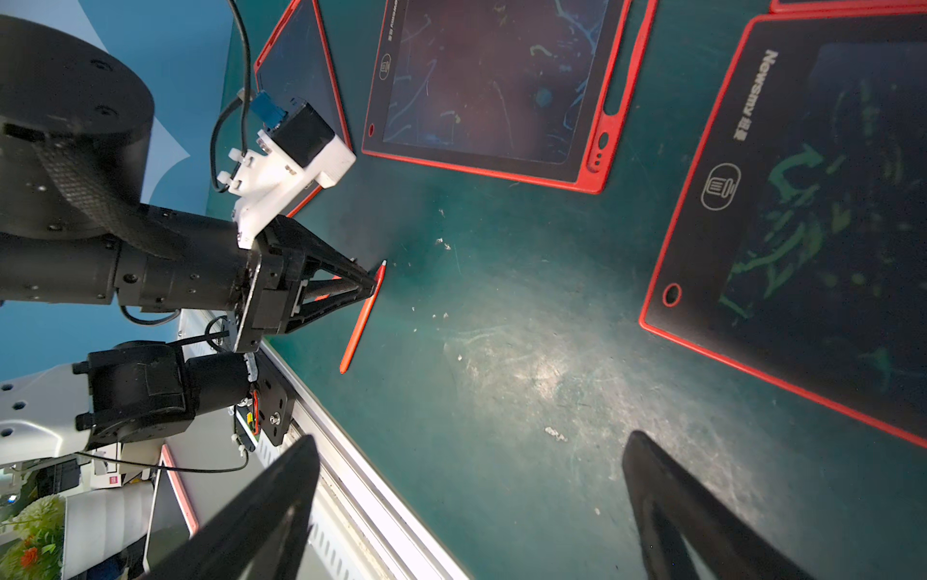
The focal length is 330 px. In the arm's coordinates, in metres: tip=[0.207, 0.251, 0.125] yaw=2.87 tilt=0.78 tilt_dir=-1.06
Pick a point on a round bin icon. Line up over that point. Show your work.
Round bin icon: pixel (721, 186)
Spot straight below the gripper: (587, 379)
Offset right in the image ~ 0.064 m
Offset up in the image ~ 0.095 m
Image right, in the arm's axes = (cos(yaw), sin(yaw)) = (cos(2.87), sin(2.87)) = (-0.963, 0.268)
Image up, in the arm's axes = (-sin(yaw), cos(yaw)) = (-0.268, -0.963)
Move = offset right * image right + offset up * image up = 0.064 * (-0.963, 0.268) + 0.095 * (-0.268, -0.963) = (-0.087, -0.074) m
New position = tip + move = (0.207, 0.251) + (-0.087, -0.074) = (0.120, 0.177) m
Distance to move = sqrt((-0.087)**2 + (-0.074)**2) = 0.114 m
Already lined up (within 0.02 m)? 0.114 >= 0.02, so no
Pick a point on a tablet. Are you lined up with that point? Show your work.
Tablet: pixel (803, 226)
Spot straight below the gripper: (587, 379)
Offset right in the image ~ 0.091 m
Offset up in the image ~ 0.074 m
Image right, in the arm's axes = (cos(yaw), sin(yaw)) = (cos(2.87), sin(2.87)) = (-0.963, 0.268)
Image up, in the arm's axes = (-sin(yaw), cos(yaw)) = (-0.268, -0.963)
Move = offset right * image right + offset up * image up = 0.091 * (-0.963, 0.268) + 0.074 * (-0.268, -0.963) = (-0.107, -0.047) m
New position = tip + move = (0.207, 0.251) + (-0.107, -0.047) = (0.100, 0.204) m
Distance to move = sqrt((-0.107)**2 + (-0.047)**2) = 0.117 m
Lined up (within 0.02 m)? 0.117 >= 0.02, so no
